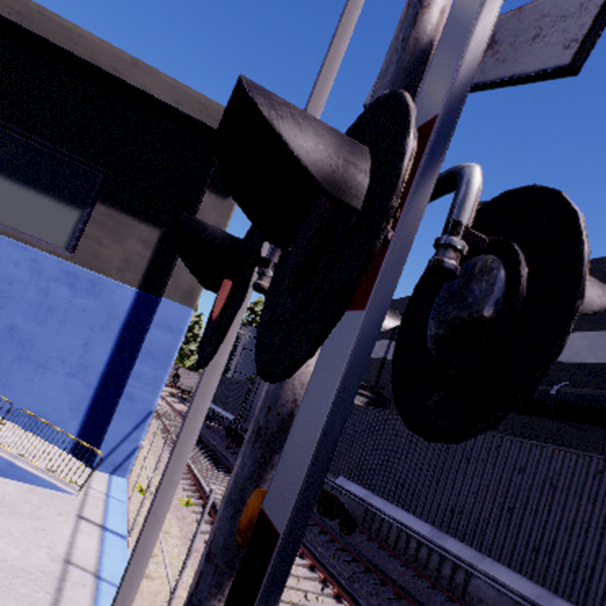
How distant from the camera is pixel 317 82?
20.6ft

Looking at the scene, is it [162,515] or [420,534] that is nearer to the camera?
[162,515]

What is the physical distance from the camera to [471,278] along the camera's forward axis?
142 centimetres

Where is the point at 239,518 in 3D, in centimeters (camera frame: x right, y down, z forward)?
(-21, 73, 171)

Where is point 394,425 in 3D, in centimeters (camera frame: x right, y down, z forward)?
(269, 359, 1478)

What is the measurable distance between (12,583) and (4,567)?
476 millimetres

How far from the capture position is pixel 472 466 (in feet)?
36.3

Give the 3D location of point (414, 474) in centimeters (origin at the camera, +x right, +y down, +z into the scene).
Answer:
(288, 443, 1295)

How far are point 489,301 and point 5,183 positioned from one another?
16.0m

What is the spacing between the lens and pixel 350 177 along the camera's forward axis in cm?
112

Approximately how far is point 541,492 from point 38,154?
14.9 metres

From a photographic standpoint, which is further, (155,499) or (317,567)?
(317,567)

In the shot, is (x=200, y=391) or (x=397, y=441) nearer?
(x=200, y=391)

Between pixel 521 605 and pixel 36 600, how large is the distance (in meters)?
7.47

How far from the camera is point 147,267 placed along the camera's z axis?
15501 mm

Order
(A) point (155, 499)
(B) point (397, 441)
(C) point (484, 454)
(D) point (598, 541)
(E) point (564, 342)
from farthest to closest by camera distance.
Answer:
(B) point (397, 441)
(C) point (484, 454)
(D) point (598, 541)
(A) point (155, 499)
(E) point (564, 342)

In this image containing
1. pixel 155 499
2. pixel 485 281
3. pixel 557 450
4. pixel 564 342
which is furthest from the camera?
pixel 557 450

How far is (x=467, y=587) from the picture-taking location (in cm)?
963

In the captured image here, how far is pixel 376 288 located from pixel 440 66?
79cm

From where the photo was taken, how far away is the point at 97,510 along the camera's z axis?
34.9ft

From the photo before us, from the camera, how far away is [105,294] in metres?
15.1

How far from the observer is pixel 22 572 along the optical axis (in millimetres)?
6905

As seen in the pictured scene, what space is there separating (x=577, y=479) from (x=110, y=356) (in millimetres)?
12052
